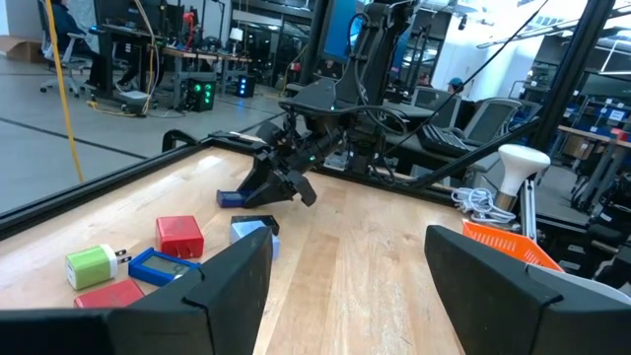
Please find the distance between the red block at pixel column 178, row 233 and the gripper's fingertips. I need it in mm. No need to be exact. Reply in plain English.
The Euclidean distance from the gripper fingertips to the red block at pixel column 178, row 233 is 315 mm.

From the wrist camera view, how far is the light blue block at pixel column 238, row 227 from the fingertips in mm? No need to be exact. Reply in plain English.
The separation between the fingertips and the light blue block at pixel column 238, row 227 measures 322 mm.

